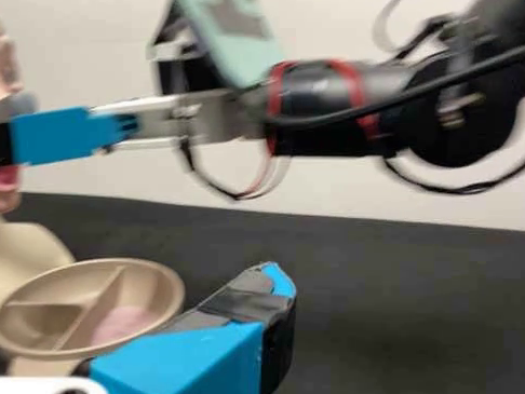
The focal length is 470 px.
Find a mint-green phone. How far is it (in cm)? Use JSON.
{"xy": [231, 27], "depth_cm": 28.0}
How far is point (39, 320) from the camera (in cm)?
45.1
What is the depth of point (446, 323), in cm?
44.7
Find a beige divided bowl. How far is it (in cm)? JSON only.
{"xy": [161, 281], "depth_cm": 47.6}
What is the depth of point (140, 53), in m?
0.72
